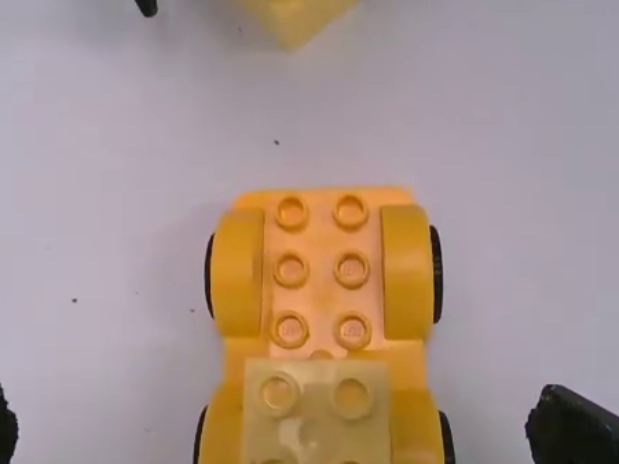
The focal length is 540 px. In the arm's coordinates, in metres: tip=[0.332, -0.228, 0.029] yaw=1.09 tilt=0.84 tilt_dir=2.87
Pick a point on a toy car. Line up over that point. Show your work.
Toy car: at (323, 446)
Where the gripper would land: (292, 414)
Offset right in the picture ~ 0.007 m
Offset up in the picture ~ -0.007 m
Picture right, in the arm's axes = (cos(yaw), sin(yaw)) = (cos(1.09), sin(1.09)) = (0.462, 0.887)
Picture up, in the arm's axes = (-sin(yaw), cos(yaw)) = (-0.887, 0.462)
Move = offset right * picture right + offset up * picture up = 0.007 * (0.462, 0.887) + (-0.007) * (-0.887, 0.462) = (0.009, 0.003) m
Target = tip + move = (0.332, -0.228) + (0.009, 0.003) = (0.341, -0.225) m
Distance to move = sqrt(0.009**2 + 0.003**2) = 0.009 m
Lined up to begin with (within 0.02 m)? 0.009 < 0.02, so yes
